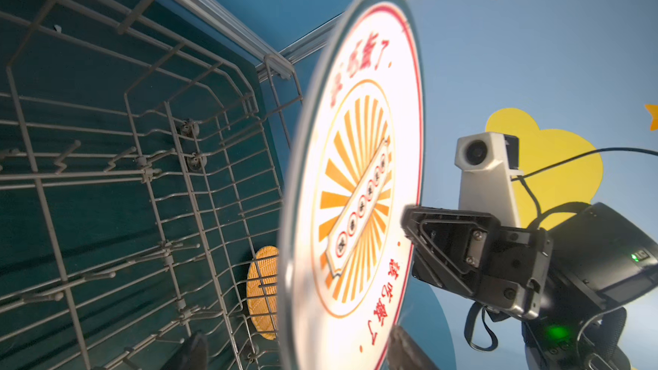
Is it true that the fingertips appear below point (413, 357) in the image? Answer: no
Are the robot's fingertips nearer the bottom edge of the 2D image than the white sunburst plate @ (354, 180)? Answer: yes
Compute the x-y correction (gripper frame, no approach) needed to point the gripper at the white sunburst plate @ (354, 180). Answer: 27 mm to the right; 43 mm up
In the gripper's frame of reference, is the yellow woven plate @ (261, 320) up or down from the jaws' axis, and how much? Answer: 335 mm down
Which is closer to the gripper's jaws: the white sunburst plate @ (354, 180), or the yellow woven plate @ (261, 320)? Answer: white sunburst plate
